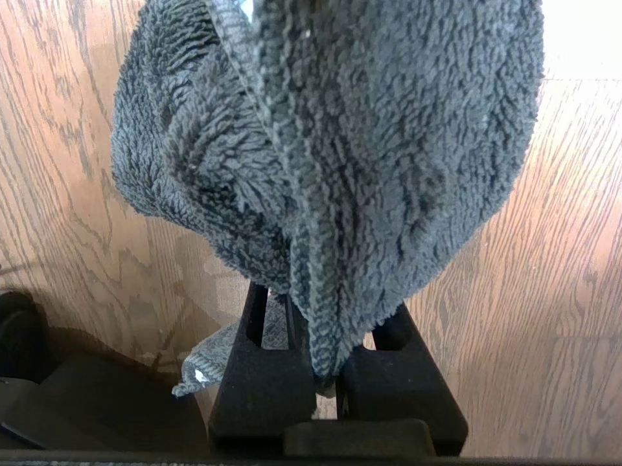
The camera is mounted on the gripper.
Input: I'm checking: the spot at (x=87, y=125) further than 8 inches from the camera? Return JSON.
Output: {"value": true}
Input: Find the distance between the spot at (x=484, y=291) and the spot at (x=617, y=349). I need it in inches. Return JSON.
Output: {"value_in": 9.0}
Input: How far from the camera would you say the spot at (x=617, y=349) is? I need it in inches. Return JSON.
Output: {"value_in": 22.8}
